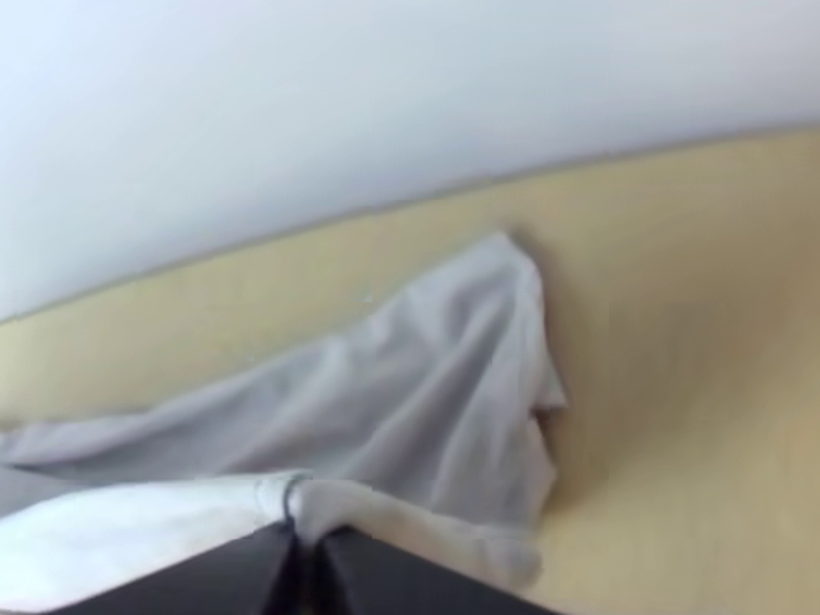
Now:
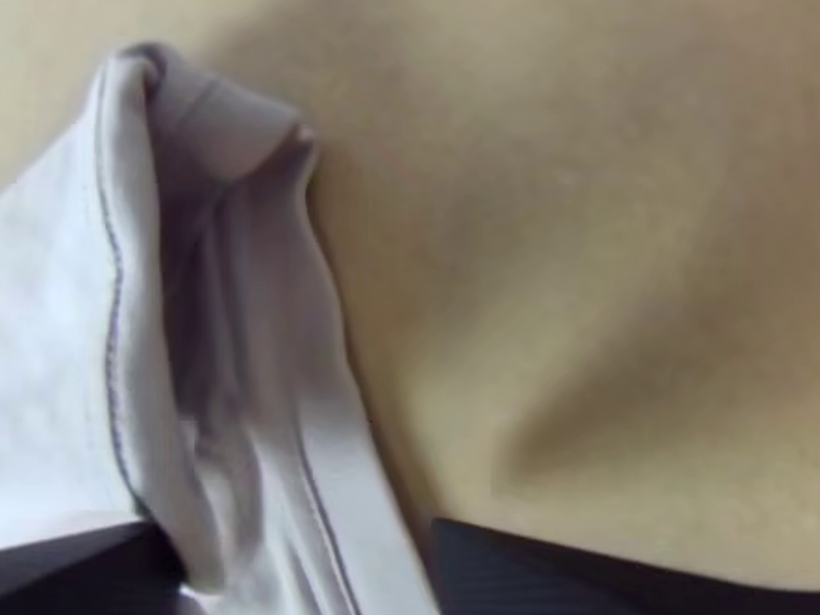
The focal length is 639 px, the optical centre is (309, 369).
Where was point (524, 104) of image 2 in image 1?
[656, 367]
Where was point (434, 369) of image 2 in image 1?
[606, 454]
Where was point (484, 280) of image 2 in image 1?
[629, 426]
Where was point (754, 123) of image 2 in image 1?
[737, 386]
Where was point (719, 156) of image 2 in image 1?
[720, 396]
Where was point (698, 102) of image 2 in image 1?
[718, 376]
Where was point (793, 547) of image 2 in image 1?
[726, 536]
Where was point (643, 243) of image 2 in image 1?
[686, 423]
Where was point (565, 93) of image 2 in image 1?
[671, 365]
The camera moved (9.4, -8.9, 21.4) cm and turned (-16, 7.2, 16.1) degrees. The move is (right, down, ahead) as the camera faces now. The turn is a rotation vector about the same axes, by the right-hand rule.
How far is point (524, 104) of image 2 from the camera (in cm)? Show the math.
Match in image 1: (656, 367)
Lens distortion: too large to triangulate
Depth ≈ 12.5 cm
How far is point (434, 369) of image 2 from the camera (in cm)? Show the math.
Match in image 1: (606, 454)
Lens distortion: too large to triangulate
Depth ≈ 13.1 cm
